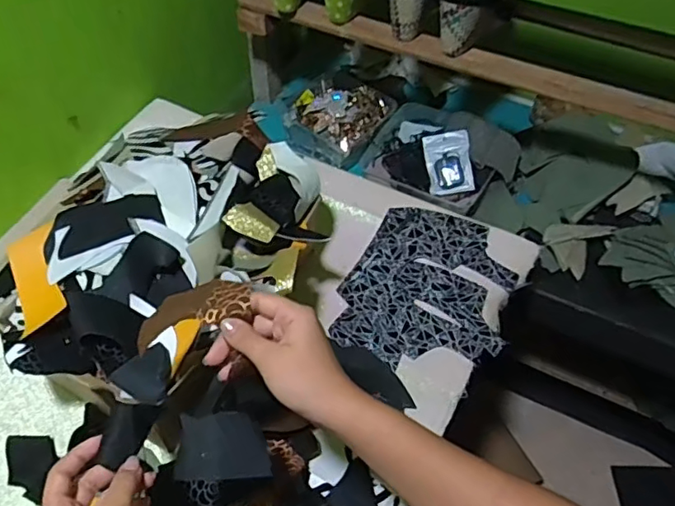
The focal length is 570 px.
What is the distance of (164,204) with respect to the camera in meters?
0.598

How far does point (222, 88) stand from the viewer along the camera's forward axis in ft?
3.508

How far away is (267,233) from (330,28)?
42.5 centimetres

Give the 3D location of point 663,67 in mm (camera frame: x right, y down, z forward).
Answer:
(494, -278, 938)

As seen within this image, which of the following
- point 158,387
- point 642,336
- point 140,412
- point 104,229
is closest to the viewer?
point 140,412

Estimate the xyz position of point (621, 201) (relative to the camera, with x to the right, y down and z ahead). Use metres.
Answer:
(0.434, -0.076, 0.923)

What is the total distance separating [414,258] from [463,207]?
0.205m

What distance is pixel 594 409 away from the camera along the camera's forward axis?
55.34 inches

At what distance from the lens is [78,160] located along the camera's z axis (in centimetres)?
79.2

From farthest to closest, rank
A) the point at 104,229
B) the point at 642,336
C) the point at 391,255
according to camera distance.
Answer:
1. the point at 642,336
2. the point at 391,255
3. the point at 104,229

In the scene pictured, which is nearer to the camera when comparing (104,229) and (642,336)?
(104,229)

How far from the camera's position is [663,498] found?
50.61 inches

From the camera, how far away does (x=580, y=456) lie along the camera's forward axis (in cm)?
134.6

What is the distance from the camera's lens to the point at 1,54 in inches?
24.89

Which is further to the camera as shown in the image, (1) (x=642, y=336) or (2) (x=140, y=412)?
(1) (x=642, y=336)

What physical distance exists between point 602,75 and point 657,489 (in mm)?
915

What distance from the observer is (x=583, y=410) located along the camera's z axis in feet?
4.686

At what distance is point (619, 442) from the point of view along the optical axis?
1363 mm

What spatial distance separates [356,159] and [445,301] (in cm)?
35.7

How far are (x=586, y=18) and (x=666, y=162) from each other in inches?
10.61

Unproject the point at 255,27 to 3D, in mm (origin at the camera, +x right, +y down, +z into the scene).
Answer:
(-129, -344, 909)

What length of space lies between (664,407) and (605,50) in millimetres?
659
